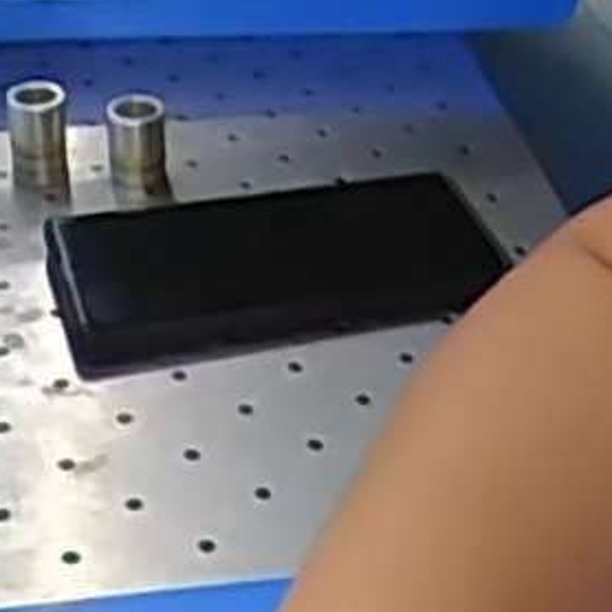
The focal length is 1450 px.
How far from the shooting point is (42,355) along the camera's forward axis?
0.492 metres

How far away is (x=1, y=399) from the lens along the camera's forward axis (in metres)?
0.471

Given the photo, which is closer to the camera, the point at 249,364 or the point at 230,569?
the point at 230,569

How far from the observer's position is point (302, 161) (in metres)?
0.599

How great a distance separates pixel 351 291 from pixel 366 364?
0.093ft

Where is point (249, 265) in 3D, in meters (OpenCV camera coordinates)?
(-0.020, -0.015, 0.524)

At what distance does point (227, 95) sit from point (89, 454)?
0.796ft

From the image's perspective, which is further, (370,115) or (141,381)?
(370,115)

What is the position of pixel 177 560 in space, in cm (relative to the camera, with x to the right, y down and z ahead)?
(-3.7, 7.3, 42.3)

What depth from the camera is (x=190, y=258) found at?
20.69 inches

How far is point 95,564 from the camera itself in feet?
1.371

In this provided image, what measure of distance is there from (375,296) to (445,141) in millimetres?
131

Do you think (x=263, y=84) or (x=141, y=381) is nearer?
(x=141, y=381)

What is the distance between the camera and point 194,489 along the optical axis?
446mm

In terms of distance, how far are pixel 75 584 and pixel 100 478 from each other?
0.135ft

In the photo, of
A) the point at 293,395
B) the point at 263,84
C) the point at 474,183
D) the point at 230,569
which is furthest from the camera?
the point at 263,84

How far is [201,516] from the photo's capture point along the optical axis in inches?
17.19

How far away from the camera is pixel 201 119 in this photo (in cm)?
61.5

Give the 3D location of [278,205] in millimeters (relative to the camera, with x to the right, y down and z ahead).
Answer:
(-11, -39, 567)

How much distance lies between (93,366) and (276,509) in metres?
0.092

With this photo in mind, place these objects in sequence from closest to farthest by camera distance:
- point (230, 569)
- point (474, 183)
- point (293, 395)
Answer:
point (230, 569), point (293, 395), point (474, 183)

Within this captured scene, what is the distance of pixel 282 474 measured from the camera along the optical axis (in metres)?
0.453

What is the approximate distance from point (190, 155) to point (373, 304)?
0.124m
